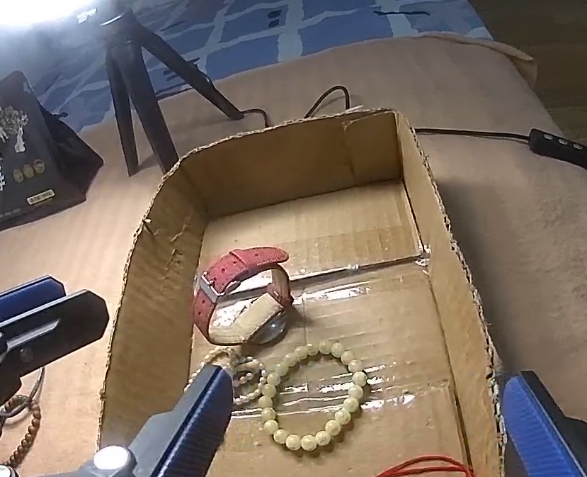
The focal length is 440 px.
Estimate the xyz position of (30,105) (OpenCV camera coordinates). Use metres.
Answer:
(-0.279, -0.137, 0.379)

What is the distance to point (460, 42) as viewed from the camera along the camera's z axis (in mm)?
445

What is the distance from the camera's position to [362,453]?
0.20m

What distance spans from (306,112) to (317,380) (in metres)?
0.28

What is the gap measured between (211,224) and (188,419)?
10.05 inches

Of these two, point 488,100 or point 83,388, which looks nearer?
point 83,388

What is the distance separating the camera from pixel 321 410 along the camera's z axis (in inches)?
8.54

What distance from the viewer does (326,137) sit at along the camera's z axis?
11.58 inches

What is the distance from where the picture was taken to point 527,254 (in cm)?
25.0

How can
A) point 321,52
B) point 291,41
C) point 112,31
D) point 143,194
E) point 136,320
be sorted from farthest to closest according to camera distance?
point 291,41
point 321,52
point 143,194
point 112,31
point 136,320

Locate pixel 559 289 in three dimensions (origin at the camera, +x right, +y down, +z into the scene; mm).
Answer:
(160, 30, 226)

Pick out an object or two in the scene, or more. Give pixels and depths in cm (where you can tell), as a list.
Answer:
- box (452, 251): 19.3 cm
- red watch (240, 290)

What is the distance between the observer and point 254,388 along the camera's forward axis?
23.8 centimetres

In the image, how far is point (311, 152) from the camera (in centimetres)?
30.2

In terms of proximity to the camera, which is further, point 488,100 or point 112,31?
point 488,100

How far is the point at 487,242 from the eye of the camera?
26.4 centimetres

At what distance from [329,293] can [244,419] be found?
9.2cm

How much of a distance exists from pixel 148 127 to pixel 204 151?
0.08 meters
